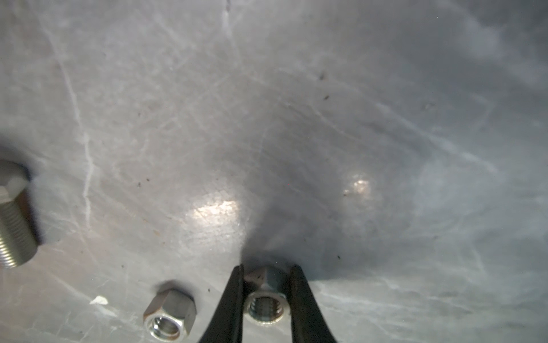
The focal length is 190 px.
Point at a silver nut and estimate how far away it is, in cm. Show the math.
Location: (170, 313)
Opposite edges: (149, 304), (191, 328)
Size in pixels = √((191 − 149)² + (328 − 304)²) = 48 px
Real size ≈ 2.6 cm
Depth = focal length × real size ÷ size in pixels = 190 × 2.6 ÷ 48 = 10.3 cm
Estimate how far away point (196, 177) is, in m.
0.09
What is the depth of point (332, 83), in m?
0.07
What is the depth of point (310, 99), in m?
0.07
